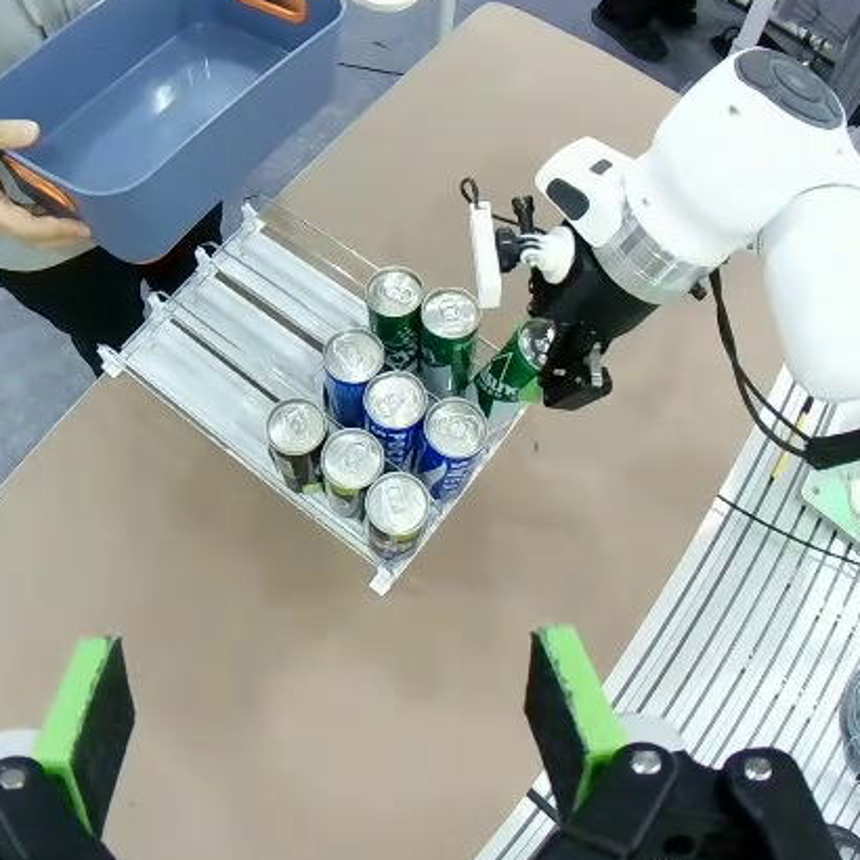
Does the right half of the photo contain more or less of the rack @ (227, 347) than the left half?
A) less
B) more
A)
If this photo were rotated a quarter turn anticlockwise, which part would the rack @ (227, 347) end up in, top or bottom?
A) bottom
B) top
A)
